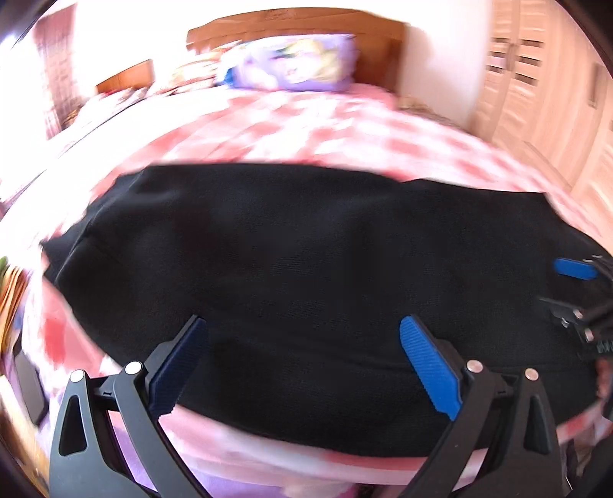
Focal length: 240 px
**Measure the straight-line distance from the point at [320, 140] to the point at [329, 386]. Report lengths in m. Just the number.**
0.306

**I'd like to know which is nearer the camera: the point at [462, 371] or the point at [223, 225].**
point at [462, 371]

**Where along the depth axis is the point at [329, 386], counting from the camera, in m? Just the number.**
0.101

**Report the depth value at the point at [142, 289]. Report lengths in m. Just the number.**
0.118

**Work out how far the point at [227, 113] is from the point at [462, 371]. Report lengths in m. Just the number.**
0.472

